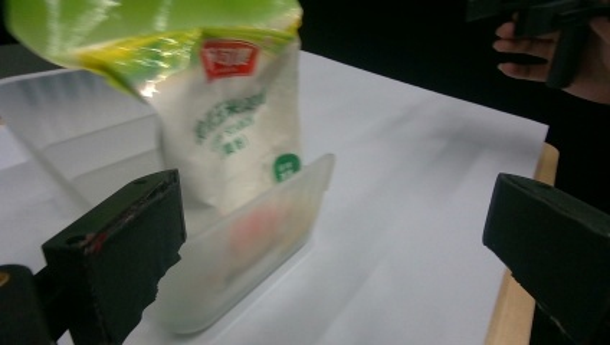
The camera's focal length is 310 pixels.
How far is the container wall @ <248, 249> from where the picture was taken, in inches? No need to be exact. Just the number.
7
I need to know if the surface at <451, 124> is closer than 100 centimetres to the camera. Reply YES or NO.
YES
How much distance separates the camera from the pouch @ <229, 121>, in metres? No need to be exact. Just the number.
0.16
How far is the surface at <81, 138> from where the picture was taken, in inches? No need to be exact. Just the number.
9
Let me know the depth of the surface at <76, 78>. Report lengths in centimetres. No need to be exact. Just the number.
27
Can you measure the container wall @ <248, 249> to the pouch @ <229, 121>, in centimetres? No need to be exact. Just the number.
7
